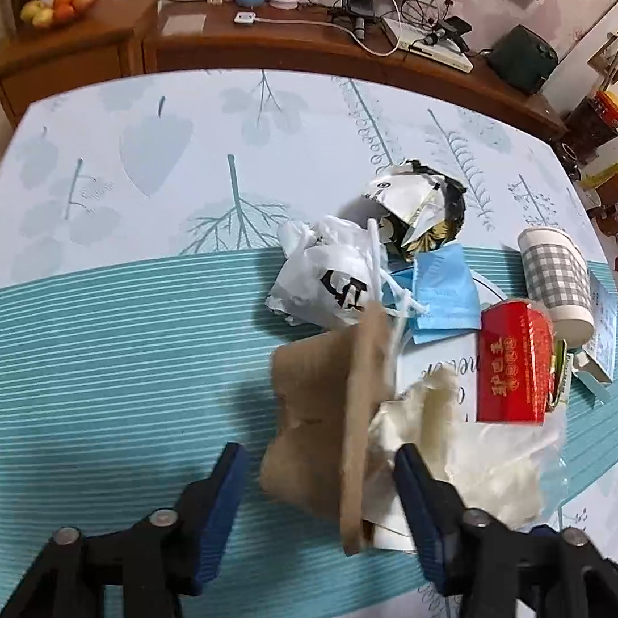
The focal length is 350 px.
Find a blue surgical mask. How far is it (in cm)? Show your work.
Pixel: (438, 295)
Opposite edges: (430, 251), (448, 337)
Span in the image = √((448 - 430)² + (337 - 251)²) = 88 px
Real span ≈ 4.9 cm
Depth = focal length · real span / span in the image = 350 · 4.9 / 88 = 19.5 cm
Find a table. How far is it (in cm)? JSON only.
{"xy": [116, 352], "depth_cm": 16.6}
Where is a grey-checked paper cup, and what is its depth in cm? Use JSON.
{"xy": [555, 278], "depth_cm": 21.7}
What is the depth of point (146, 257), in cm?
18.1
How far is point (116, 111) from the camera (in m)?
0.20
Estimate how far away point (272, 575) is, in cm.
16.4
